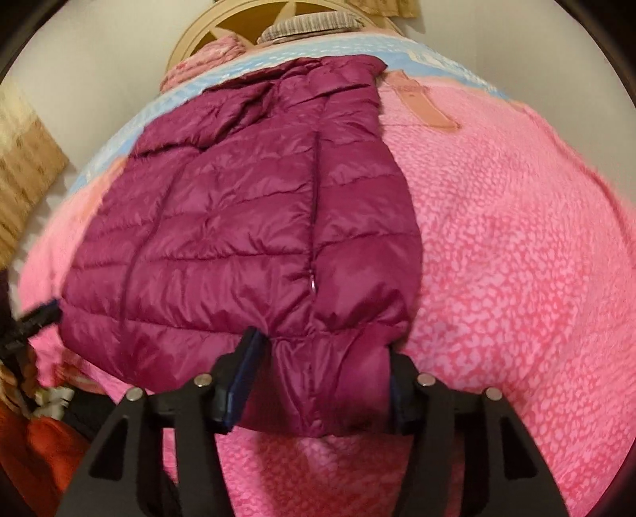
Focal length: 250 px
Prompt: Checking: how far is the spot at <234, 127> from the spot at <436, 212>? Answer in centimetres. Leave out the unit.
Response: 22.3

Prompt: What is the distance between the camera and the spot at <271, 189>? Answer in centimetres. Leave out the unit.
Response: 15.2

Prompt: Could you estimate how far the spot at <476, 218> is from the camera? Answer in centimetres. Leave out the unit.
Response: 11.4

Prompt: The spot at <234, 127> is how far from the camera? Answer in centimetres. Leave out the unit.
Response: 22.6

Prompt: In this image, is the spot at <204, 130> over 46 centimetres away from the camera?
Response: No.

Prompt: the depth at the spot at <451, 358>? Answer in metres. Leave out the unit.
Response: 0.078

